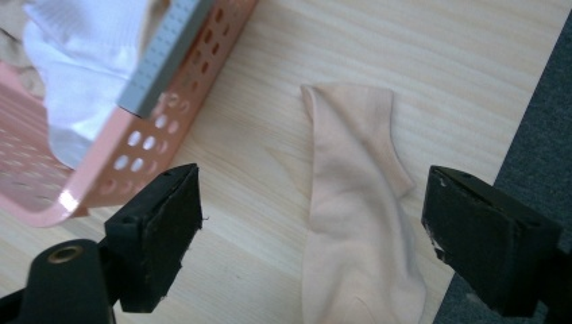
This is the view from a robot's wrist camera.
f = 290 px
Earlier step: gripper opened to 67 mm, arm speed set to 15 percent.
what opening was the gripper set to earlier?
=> 67 mm
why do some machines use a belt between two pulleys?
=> The belt carries rotation from one shaft to another, and different pulley sizes change the speed and torque.
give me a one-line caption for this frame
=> A beige sock lies on a pale wood-grain surface between two black gripper fingers.
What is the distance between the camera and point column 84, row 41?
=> 20.4 cm
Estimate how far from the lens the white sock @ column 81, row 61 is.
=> 20.8 cm
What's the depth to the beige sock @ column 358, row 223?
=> 19.4 cm
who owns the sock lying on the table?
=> I can't tell who owns it from a photo.
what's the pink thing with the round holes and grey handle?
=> A plastic basket
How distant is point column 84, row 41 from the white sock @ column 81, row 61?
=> 1.4 cm
